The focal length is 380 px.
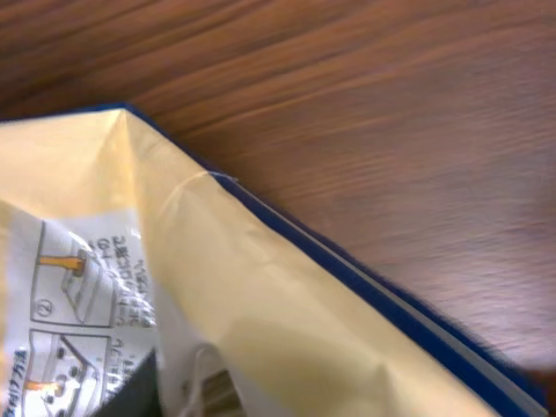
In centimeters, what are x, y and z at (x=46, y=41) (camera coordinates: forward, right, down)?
(8.6, -5.6, -4.1)

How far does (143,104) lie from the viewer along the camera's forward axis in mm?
90

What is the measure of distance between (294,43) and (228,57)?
0.016m

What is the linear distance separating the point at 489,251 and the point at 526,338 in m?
0.029

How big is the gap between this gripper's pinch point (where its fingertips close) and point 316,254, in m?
0.030

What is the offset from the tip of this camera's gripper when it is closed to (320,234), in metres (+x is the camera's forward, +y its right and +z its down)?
(0.005, 0.020, -0.027)

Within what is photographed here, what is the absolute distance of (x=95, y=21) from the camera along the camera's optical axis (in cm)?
8.5

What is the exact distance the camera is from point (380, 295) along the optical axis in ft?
0.340

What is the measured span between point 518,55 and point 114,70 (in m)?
0.095

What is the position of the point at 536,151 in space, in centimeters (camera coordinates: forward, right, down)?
(9.6, 6.3, -1.4)

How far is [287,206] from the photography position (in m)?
0.098

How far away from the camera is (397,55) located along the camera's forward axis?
90mm

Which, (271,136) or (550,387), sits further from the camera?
(550,387)

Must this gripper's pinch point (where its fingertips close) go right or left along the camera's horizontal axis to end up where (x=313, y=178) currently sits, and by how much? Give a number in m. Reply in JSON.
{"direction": "right", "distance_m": 0.018}

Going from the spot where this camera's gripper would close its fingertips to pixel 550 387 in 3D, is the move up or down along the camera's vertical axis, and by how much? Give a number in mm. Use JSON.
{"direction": "down", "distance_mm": 17}

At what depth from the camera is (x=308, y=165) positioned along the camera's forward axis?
9.5cm

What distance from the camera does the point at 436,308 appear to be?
107 millimetres

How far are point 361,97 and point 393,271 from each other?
0.151 feet

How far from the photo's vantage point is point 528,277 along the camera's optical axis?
10.5 centimetres

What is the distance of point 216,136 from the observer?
0.093 meters

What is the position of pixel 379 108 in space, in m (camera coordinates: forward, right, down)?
(0.093, 0.024, -0.024)

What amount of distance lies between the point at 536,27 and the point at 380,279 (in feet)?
0.226

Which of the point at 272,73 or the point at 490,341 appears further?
the point at 490,341

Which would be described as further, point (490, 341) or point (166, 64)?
point (490, 341)
